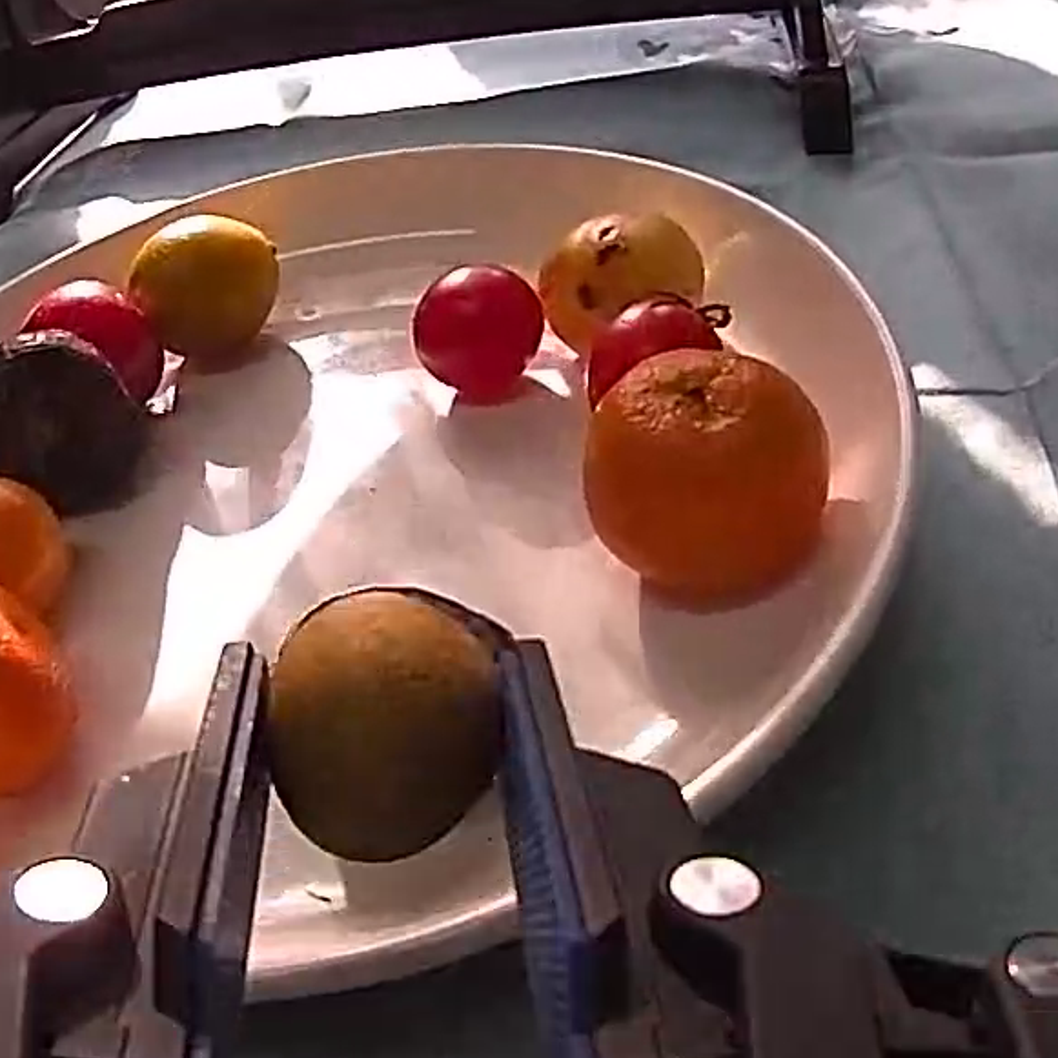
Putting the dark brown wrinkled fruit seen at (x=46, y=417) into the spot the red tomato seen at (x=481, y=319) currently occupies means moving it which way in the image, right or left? right
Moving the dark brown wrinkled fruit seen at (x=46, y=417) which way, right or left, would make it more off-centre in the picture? left
